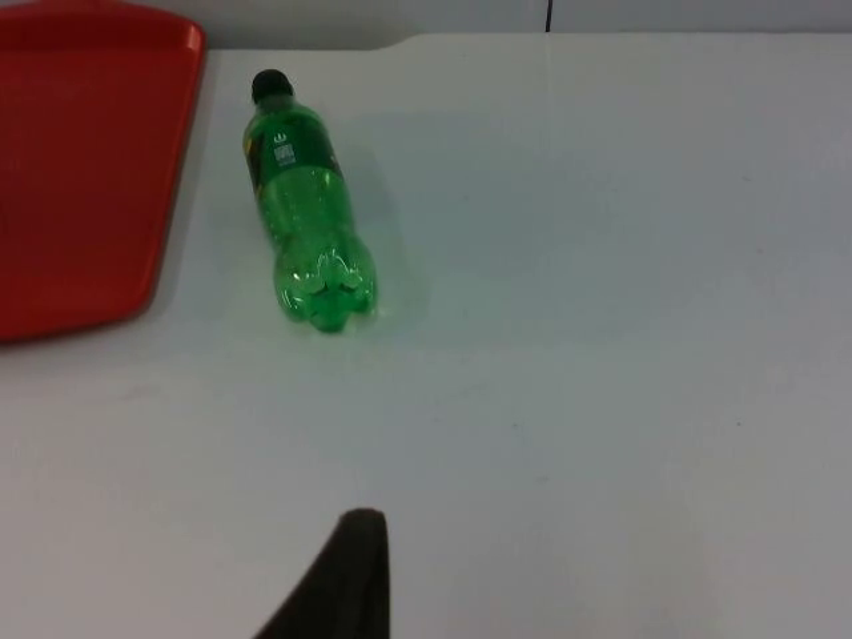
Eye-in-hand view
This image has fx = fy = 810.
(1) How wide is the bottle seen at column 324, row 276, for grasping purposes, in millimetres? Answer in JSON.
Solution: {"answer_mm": 56}
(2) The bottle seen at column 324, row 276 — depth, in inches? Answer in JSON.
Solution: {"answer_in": 18.7}
